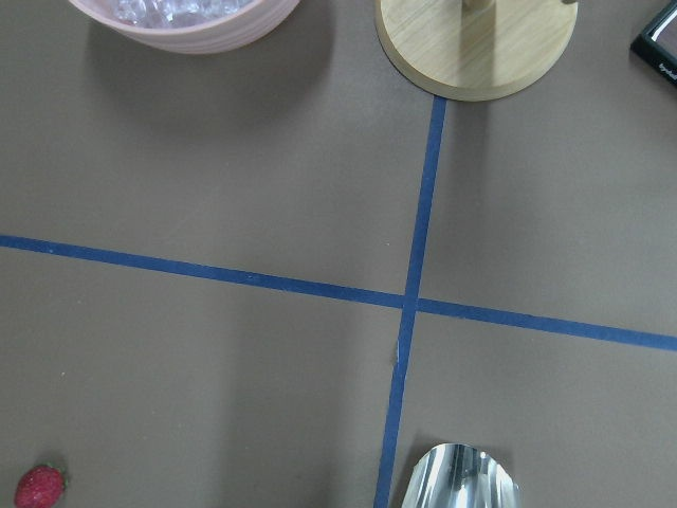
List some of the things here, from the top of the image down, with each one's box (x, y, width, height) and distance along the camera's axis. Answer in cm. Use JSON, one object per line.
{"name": "round wooden stand", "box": [376, 0, 202, 101], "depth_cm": 37.1}
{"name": "pink bowl", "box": [69, 0, 230, 54], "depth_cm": 33.0}
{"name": "shiny metal cup", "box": [402, 443, 118, 65], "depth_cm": 34.6}
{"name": "red strawberry", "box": [14, 465, 53, 43], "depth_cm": 36.3}

